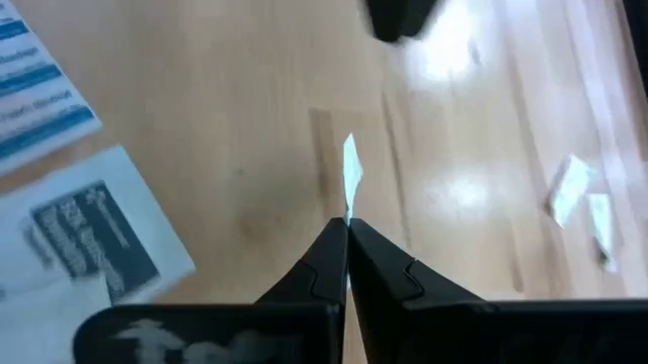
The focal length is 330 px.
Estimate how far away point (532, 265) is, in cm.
20.6
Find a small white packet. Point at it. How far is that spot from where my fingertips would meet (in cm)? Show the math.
Where the fingertips would meet: at (354, 236), depth ≈ 10.9 cm
Small white packet: at (599, 200), depth ≈ 26.2 cm
Forward = object depth - fingertip depth = 26.2 - 10.9 = 15.3 cm
Right of the fingertips ≈ 21.1 cm
Down from the fingertips ≈ -0.2 cm
Total distance = sqrt(forward^2 + right^2 + down^2) = sqrt(15.3^2 + 21.1^2 + (-0.2)^2) = 26.1 cm
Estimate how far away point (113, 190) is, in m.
0.106
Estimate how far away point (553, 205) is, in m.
0.228
